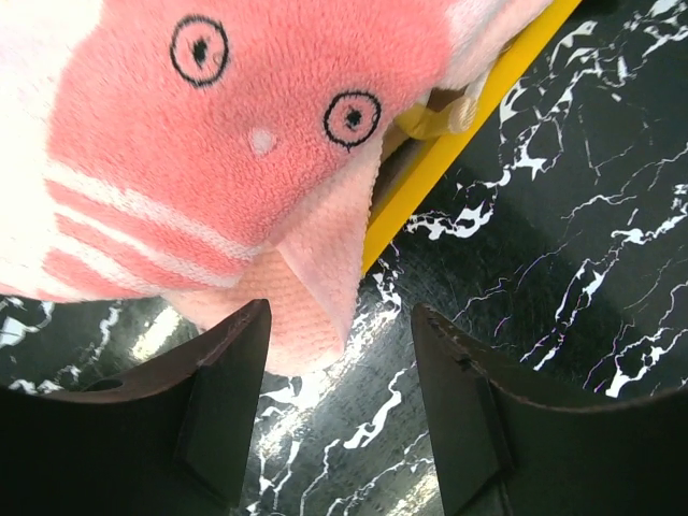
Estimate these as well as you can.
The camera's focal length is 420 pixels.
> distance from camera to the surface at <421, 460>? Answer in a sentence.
In this image, the depth of the surface at <421, 460> is roughly 281 mm.
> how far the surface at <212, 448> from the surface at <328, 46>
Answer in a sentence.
The actual distance between the surface at <212, 448> and the surface at <328, 46> is close to 115 mm.
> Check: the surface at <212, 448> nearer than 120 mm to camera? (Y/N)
Y
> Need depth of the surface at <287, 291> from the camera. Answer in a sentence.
The surface at <287, 291> sits 186 mm from the camera.
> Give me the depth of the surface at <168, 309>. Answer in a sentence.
From the lens, the surface at <168, 309> is about 264 mm away.
